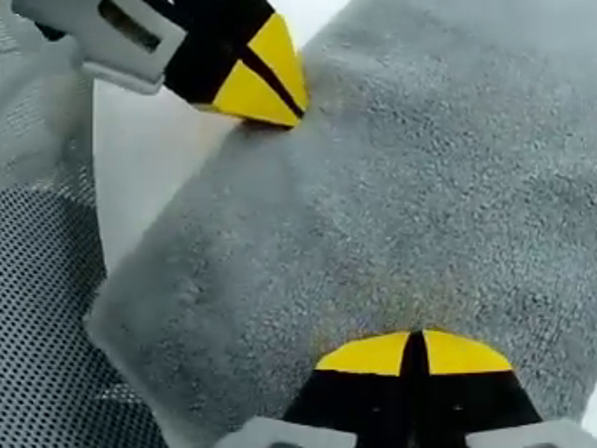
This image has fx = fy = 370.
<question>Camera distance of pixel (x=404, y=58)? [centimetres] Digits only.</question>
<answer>16.0</answer>
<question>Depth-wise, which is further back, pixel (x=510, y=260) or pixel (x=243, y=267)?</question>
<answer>pixel (x=243, y=267)</answer>
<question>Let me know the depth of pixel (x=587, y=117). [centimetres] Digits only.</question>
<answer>12.9</answer>
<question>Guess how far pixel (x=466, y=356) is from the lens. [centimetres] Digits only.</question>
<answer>8.9</answer>
